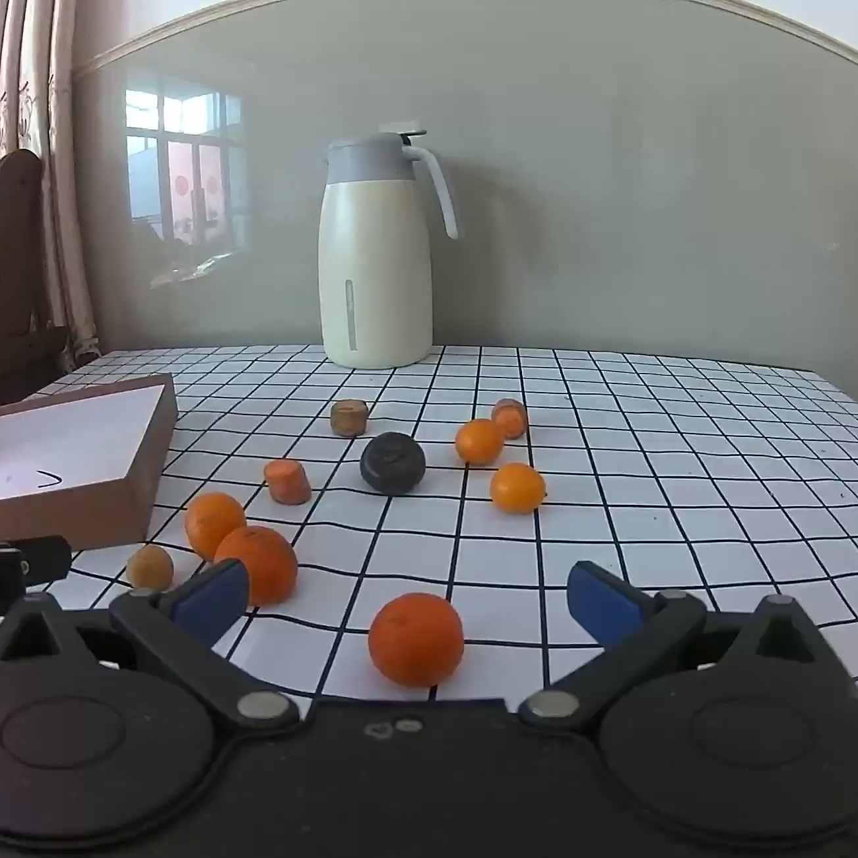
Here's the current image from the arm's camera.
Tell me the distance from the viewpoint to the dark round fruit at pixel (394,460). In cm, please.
31.8

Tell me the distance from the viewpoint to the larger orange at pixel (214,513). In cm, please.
24.7

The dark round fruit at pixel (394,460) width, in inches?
1.6

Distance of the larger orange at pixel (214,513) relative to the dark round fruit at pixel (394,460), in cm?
12.1

